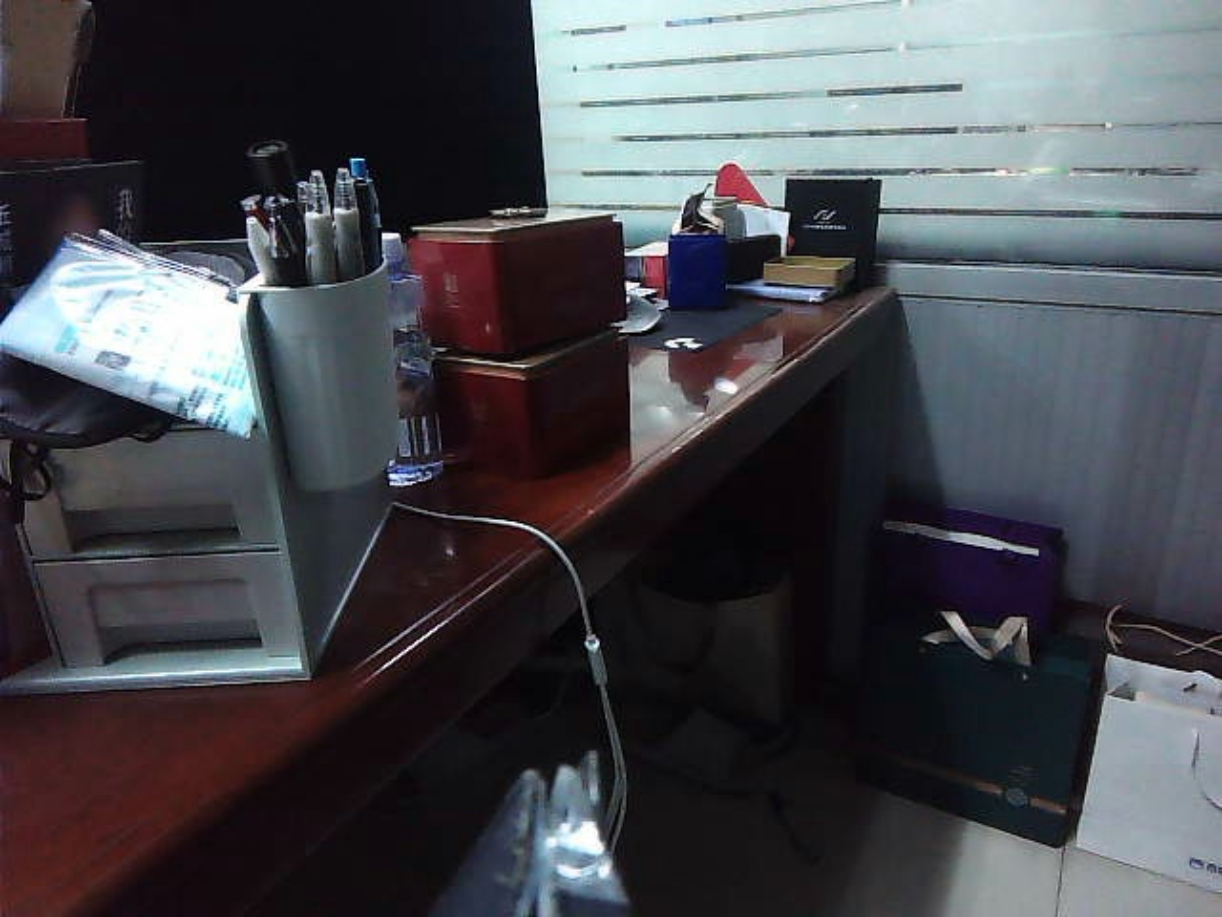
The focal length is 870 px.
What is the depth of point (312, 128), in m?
0.855
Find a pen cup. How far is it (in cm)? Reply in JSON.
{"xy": [329, 344], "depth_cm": 38.1}
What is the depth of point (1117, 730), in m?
1.111
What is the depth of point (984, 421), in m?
1.285
